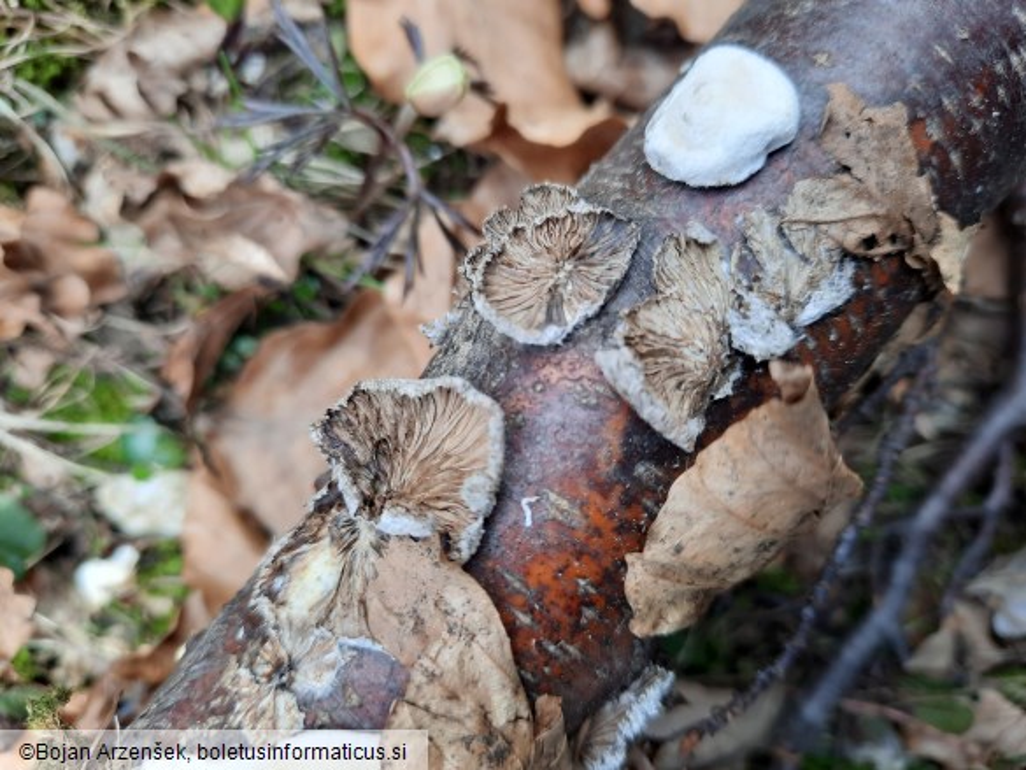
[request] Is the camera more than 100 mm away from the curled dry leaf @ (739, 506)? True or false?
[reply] True.
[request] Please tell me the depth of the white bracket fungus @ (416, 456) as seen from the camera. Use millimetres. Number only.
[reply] 152
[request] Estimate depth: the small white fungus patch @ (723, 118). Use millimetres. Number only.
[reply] 162
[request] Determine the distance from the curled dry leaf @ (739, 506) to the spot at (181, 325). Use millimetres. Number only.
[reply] 113
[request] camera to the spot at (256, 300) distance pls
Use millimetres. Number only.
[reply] 232
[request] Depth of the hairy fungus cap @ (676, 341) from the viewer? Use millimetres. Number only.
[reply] 154
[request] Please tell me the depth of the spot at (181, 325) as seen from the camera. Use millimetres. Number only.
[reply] 231
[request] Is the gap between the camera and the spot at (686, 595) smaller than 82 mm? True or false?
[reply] False.
